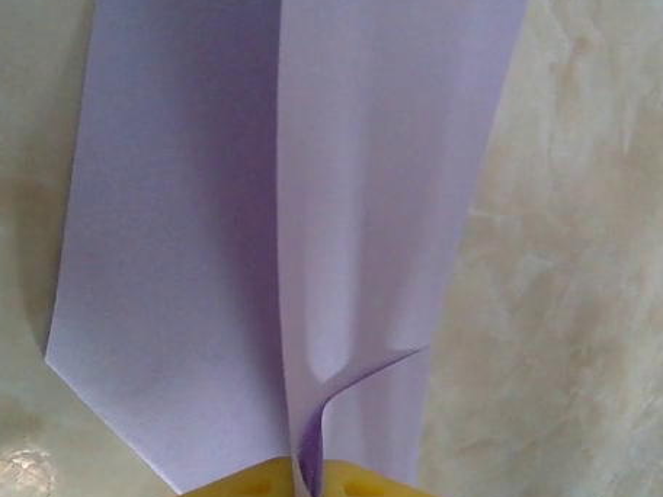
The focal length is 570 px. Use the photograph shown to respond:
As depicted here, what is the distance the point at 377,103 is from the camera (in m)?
0.119

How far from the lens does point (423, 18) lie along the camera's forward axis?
0.121 meters

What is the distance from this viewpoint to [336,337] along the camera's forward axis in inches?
5.15

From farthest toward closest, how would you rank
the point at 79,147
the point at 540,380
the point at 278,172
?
1. the point at 540,380
2. the point at 278,172
3. the point at 79,147

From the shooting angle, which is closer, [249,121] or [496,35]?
[249,121]

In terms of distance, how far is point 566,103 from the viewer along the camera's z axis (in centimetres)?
17.0

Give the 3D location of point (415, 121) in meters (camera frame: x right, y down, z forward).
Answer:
(0.018, -0.028, 0.128)

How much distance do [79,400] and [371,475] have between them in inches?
2.03

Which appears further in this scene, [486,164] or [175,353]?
[486,164]

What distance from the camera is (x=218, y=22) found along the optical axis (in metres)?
0.092

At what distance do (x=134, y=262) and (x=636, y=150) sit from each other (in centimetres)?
18.6

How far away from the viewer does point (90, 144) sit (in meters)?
0.085

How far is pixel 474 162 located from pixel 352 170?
0.142 feet

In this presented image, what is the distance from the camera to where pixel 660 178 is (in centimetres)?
23.0

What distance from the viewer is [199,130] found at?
95 millimetres

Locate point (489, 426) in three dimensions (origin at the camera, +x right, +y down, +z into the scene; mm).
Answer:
(54, 61, 195)

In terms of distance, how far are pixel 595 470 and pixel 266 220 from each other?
0.826ft

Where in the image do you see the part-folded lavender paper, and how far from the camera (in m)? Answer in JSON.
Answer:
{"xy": [284, 186], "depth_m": 0.109}
